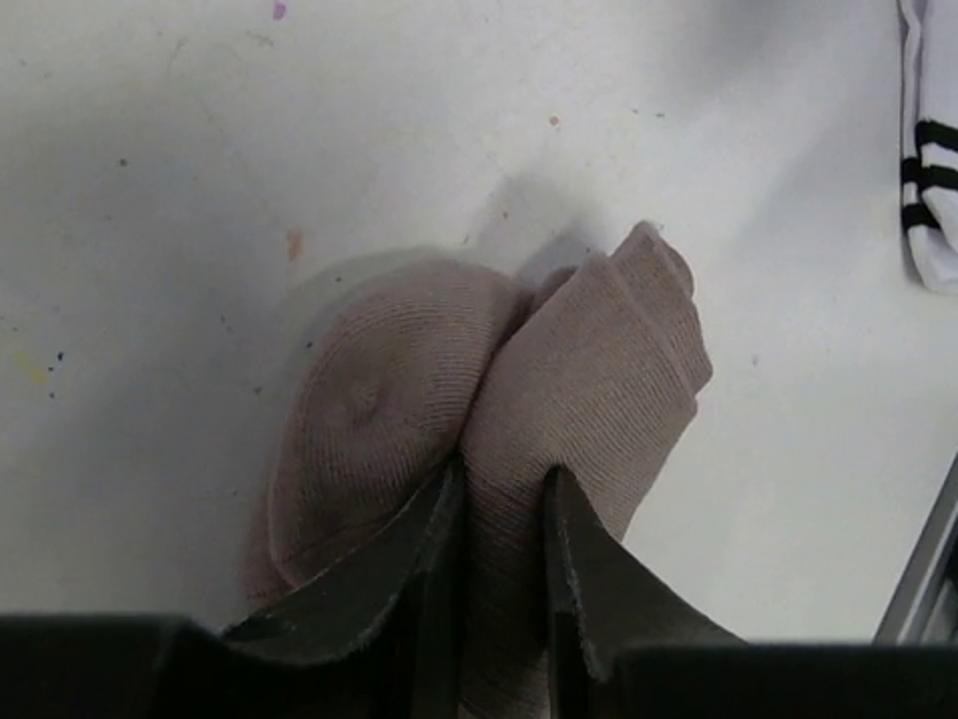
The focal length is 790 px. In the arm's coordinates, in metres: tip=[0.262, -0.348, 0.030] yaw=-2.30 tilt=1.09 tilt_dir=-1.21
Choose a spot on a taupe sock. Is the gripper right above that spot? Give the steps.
Taupe sock: at (392, 382)
Going straight down, the gripper lands at: (441, 473)
Offset right in the image: about -0.022 m
Offset up in the image: about 0.018 m
Image right, in the arm's axes = (cos(yaw), sin(yaw)) = (cos(-2.30), sin(-2.30)) = (-0.666, -0.746)
Image up, in the arm's axes = (-sin(yaw), cos(yaw)) = (0.746, -0.666)
Move = offset right * image right + offset up * image up = -0.022 * (-0.666, -0.746) + 0.018 * (0.746, -0.666) = (0.028, 0.004) m
New position = tip + move = (0.262, -0.348) + (0.028, 0.004) = (0.290, -0.344) m
Distance to move = sqrt(0.028^2 + 0.004^2) = 0.028 m
Lined up (within 0.02 m)? 0.028 >= 0.02, so no
